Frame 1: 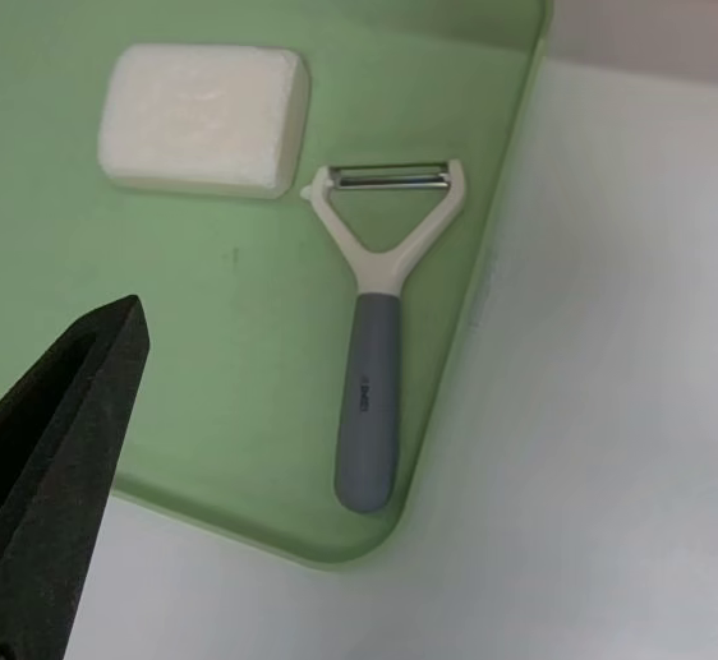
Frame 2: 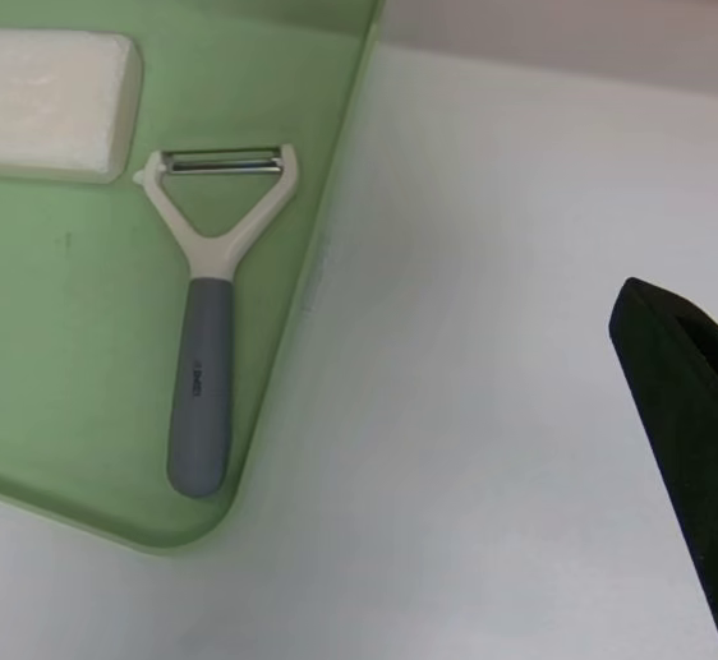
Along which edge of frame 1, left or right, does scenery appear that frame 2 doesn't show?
Left
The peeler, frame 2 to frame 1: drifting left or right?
Right
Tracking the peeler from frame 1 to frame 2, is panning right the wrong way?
Yes
